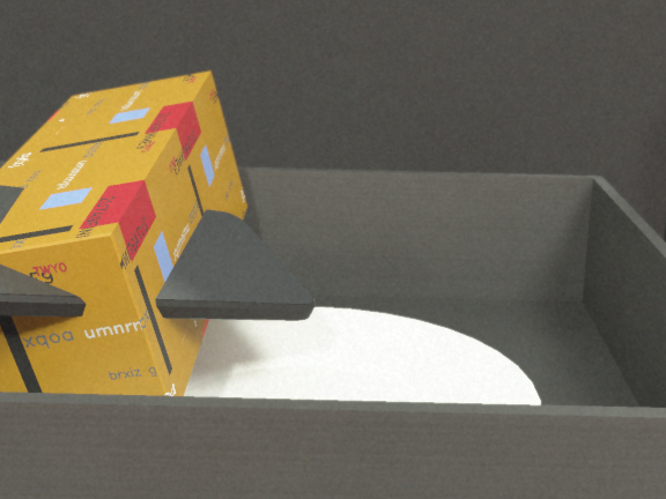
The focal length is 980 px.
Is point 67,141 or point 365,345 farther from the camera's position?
point 365,345

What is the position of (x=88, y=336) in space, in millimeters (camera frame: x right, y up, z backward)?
(-82, -29, -334)

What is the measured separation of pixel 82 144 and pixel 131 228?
9.4 cm

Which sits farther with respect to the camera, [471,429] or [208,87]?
[208,87]

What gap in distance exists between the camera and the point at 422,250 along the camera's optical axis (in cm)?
54.6

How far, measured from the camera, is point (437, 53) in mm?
925

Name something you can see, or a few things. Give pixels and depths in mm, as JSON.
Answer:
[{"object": "box", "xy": [100, 244], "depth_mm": 318}]

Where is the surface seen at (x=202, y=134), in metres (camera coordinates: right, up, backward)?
(-0.059, 0.052, -0.450)

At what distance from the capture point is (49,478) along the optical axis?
26.4 centimetres

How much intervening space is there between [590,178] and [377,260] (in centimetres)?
12.6

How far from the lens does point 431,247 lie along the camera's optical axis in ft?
1.788

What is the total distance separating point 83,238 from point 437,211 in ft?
0.856

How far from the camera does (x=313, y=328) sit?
0.471m

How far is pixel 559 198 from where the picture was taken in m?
0.533

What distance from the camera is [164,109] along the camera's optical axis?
439 mm

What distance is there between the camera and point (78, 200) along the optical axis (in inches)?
13.83

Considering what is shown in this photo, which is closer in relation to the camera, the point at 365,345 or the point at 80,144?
the point at 80,144

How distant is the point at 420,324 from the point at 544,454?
21.2cm
